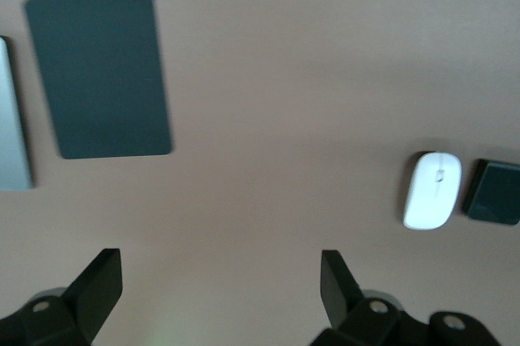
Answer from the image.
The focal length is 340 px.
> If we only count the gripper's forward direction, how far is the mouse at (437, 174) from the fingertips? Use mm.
268 millimeters
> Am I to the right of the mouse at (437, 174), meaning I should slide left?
no
